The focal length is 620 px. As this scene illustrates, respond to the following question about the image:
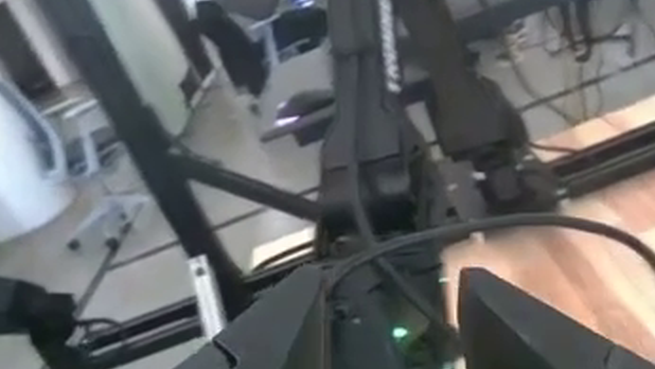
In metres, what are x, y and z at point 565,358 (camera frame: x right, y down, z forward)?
(0.027, 0.020, 0.070)

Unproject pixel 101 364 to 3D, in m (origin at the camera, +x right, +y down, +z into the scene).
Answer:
(-0.299, 0.238, 0.811)

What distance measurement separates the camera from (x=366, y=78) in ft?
1.355

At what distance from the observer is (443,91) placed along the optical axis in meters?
0.642

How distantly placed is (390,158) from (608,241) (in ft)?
1.200

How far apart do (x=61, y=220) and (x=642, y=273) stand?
465.3 centimetres

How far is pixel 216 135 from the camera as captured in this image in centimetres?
463.8

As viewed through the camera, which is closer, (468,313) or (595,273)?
(468,313)

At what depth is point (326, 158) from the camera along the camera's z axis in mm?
409

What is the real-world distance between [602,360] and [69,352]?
2.796 feet

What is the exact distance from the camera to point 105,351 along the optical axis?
2.702ft

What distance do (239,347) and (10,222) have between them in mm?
5074

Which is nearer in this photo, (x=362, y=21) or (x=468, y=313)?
(x=468, y=313)

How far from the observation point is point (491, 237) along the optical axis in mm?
727

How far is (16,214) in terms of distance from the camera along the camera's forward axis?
4.543 metres

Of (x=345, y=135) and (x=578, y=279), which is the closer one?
(x=345, y=135)

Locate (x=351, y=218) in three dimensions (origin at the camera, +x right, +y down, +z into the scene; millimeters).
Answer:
(15, 22, 388)

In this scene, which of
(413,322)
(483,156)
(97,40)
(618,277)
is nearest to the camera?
(413,322)

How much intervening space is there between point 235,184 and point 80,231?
12.274ft

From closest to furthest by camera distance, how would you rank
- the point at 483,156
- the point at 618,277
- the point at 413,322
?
the point at 413,322 < the point at 618,277 < the point at 483,156

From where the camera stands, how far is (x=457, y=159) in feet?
2.345

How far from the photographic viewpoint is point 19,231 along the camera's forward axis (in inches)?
182.29

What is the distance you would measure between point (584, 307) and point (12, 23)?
5.032m
